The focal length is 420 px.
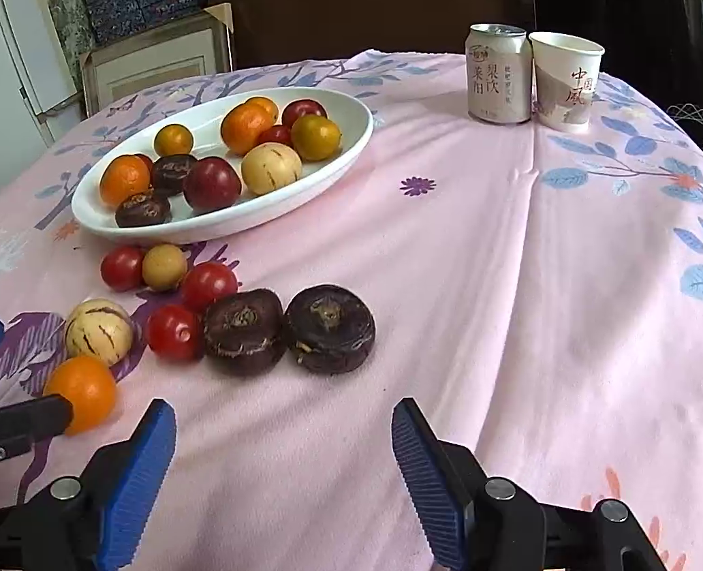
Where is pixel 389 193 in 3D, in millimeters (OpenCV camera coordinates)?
(27, -64, 290)

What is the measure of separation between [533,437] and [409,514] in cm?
5.8

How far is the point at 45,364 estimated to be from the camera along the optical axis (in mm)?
204

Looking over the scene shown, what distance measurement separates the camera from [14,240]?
12.79 inches

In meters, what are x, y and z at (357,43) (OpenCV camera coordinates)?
(0.038, -0.665, 1.027)

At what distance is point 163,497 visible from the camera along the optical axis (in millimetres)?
146

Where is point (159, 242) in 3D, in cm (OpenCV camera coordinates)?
(-11.9, -2.8, 24.2)

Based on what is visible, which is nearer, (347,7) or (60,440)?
(60,440)

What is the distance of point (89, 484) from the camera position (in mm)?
69

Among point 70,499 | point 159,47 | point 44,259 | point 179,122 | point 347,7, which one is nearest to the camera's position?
point 70,499

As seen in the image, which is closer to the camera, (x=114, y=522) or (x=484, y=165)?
(x=114, y=522)

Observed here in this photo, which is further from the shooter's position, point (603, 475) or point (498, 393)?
point (498, 393)

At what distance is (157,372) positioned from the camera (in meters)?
0.195

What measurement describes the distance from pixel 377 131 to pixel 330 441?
289 millimetres

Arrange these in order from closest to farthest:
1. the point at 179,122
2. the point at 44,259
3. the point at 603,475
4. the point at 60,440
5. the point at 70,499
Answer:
the point at 70,499, the point at 603,475, the point at 60,440, the point at 44,259, the point at 179,122

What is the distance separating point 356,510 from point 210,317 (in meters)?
0.110

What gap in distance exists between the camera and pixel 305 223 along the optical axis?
271 mm

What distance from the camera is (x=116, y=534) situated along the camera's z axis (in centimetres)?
6.2

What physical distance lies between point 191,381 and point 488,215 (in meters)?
0.201

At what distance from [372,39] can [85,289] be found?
3.441ft

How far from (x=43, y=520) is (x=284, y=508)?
0.334 ft

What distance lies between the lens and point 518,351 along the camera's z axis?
18.1 cm

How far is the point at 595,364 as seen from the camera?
6.62 inches
